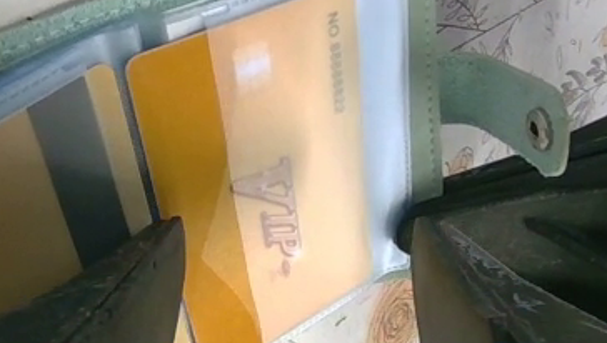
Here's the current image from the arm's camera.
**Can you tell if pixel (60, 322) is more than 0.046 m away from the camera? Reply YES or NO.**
YES

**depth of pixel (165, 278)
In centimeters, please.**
12.6

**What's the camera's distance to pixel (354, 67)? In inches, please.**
6.5

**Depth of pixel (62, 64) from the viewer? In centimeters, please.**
11.6

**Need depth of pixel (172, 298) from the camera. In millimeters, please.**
134

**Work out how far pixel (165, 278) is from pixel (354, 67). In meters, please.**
0.068

